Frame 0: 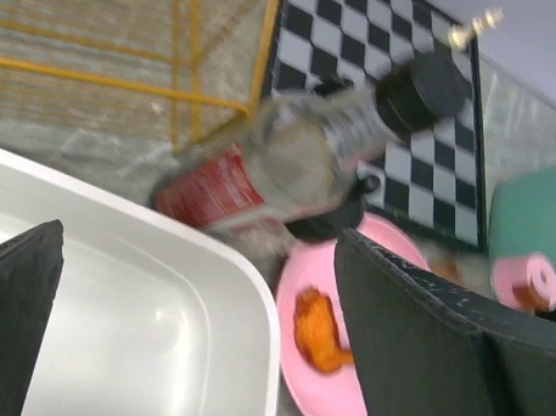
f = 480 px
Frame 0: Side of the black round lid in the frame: right.
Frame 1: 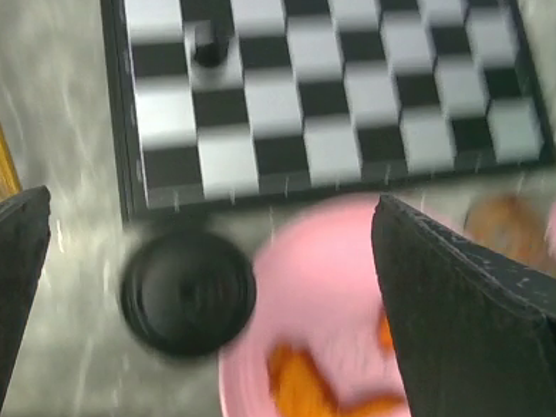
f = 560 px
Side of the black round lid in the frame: left.
